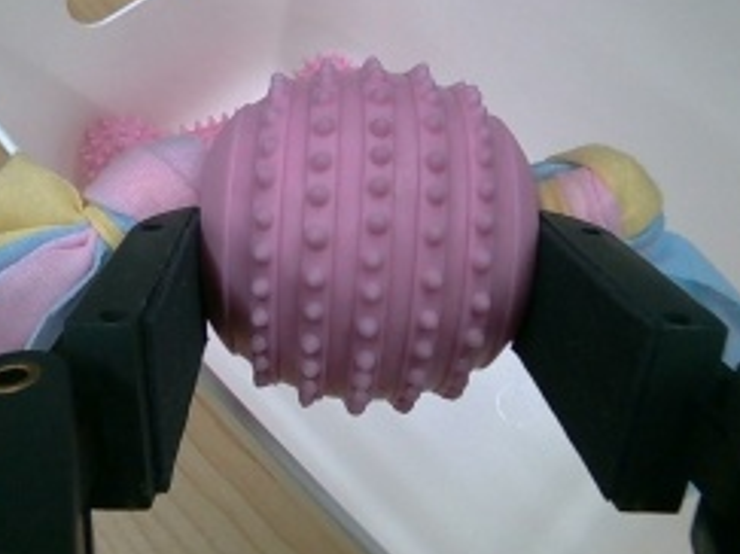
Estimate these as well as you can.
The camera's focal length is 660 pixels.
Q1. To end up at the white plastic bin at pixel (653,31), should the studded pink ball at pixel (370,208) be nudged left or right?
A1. right

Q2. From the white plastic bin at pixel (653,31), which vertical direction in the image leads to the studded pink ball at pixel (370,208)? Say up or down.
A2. down

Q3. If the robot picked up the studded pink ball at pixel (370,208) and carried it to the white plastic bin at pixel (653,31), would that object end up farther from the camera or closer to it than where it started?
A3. farther

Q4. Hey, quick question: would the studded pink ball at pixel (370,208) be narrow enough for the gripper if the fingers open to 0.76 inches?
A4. no

